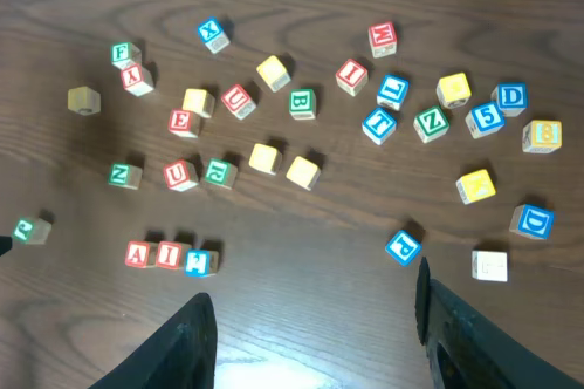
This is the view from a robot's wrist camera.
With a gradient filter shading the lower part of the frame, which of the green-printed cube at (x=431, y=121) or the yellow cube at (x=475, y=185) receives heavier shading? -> the yellow cube
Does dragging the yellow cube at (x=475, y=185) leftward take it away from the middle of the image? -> no
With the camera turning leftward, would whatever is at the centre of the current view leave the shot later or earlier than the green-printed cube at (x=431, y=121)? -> later
